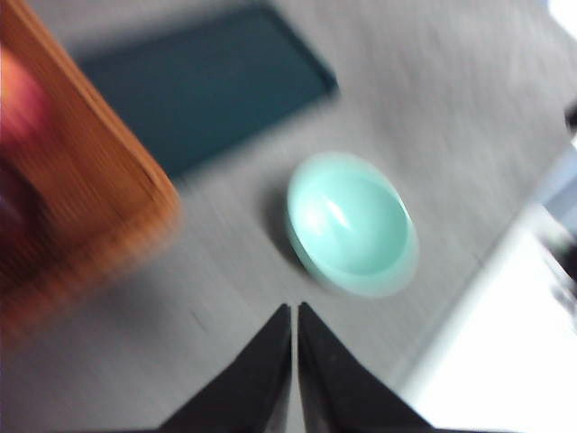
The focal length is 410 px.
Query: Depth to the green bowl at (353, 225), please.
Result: roughly 42.9 centimetres
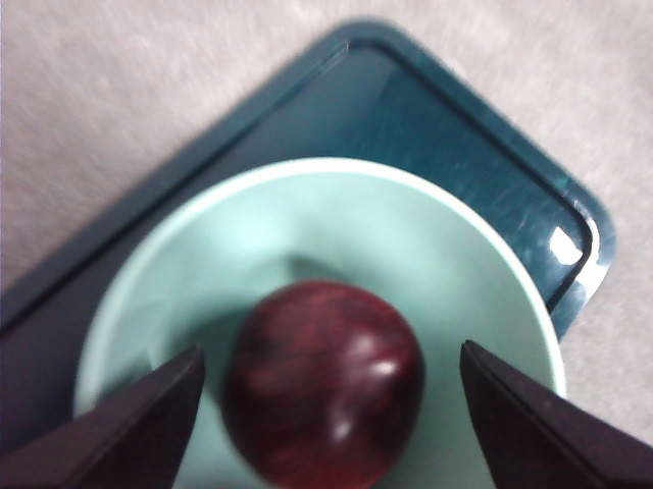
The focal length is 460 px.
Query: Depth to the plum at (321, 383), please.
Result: roughly 11.4 centimetres
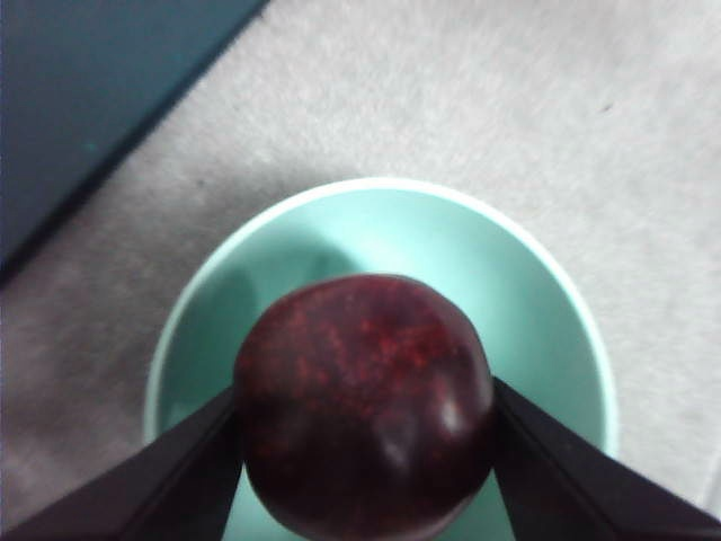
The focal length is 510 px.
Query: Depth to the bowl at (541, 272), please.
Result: roughly 15.0 centimetres
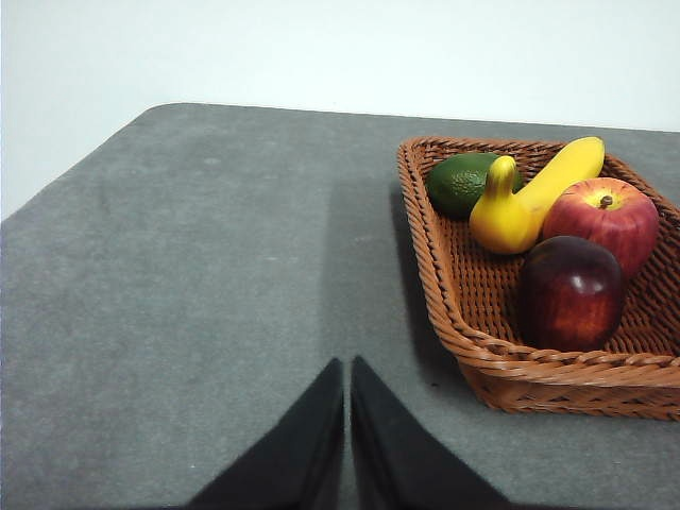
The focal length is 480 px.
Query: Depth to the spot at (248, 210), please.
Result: roughly 43.7 centimetres
